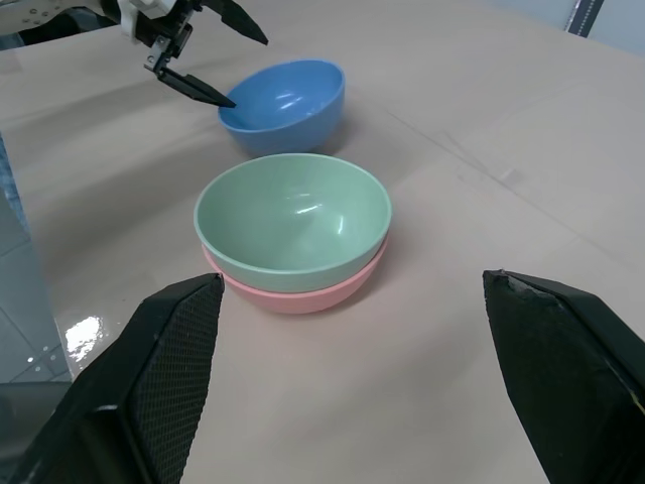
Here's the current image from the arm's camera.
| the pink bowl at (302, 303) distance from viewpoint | 25.2cm |
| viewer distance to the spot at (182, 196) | 38.9cm |
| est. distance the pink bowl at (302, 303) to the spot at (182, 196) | 20.2cm |
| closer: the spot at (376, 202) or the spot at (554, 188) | The spot at (376, 202) |
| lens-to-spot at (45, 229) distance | 36.7cm |
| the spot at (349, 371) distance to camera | 26.6cm |
